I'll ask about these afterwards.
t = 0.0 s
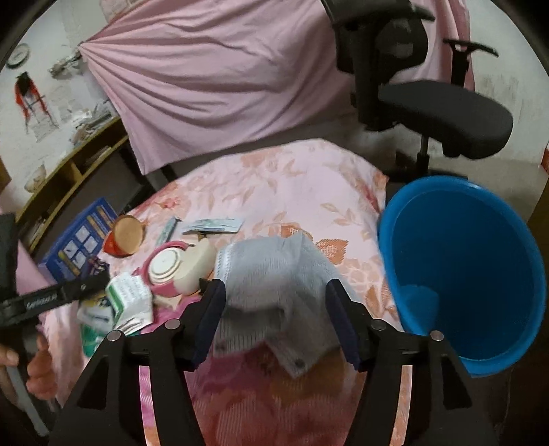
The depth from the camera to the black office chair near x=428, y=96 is 33.0cm.
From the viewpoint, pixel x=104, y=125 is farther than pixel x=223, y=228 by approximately 53.8cm.
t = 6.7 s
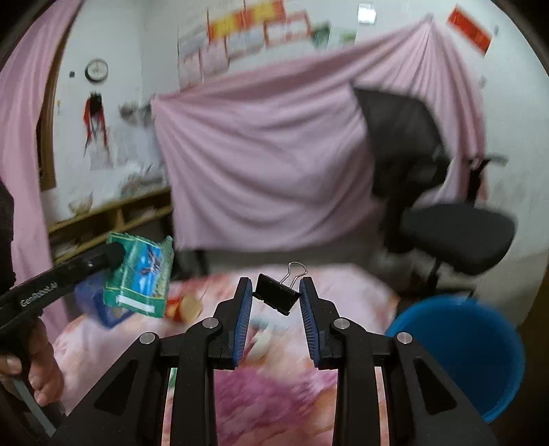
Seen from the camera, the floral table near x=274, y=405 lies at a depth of 14.9cm.
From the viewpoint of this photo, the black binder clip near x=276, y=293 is 11.4cm away.
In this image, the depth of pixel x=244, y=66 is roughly 96.2cm.
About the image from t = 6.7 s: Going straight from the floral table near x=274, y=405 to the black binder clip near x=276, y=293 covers 13.7cm.
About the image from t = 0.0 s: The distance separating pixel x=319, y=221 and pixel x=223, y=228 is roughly 9.8cm.
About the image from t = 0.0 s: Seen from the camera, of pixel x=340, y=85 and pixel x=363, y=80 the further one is pixel x=340, y=85.
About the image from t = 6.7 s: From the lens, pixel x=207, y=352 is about 6.2cm away.
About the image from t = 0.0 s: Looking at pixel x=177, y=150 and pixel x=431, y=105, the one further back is pixel x=177, y=150.
